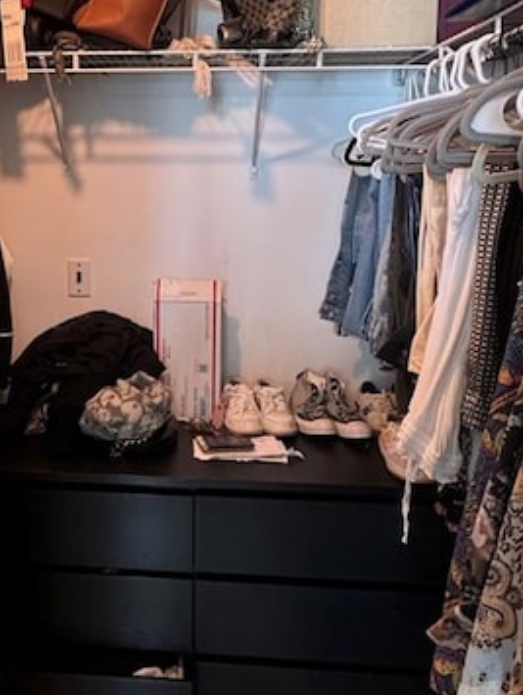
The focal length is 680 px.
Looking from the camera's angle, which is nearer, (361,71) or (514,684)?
(514,684)

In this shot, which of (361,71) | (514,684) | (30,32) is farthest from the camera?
(361,71)

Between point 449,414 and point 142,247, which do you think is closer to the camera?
point 449,414

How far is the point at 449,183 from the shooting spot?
1.36m

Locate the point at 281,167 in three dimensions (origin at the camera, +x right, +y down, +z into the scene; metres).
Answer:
(0.05, -0.58, 2.14)

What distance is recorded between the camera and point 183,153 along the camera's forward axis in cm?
210

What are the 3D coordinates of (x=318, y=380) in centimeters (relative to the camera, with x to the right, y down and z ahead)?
(15, 8, 214)

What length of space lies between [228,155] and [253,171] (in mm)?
94

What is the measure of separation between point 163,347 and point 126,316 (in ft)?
0.54

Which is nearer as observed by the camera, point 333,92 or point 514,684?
point 514,684

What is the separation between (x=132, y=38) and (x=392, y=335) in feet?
3.42

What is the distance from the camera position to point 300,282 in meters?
2.23

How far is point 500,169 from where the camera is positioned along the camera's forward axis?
120 cm

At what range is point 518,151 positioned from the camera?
1115mm

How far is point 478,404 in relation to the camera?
1.24 m

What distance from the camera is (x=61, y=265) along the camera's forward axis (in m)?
2.14

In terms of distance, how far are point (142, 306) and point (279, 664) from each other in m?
1.08

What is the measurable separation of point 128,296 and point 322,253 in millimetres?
636

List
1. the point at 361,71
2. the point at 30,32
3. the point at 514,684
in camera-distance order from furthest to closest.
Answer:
the point at 361,71 → the point at 30,32 → the point at 514,684

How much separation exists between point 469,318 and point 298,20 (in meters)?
1.06

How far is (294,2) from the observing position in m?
1.82

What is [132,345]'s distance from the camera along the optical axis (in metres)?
2.09

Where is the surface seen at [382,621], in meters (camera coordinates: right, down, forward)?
(0.27, 0.66, 1.85)
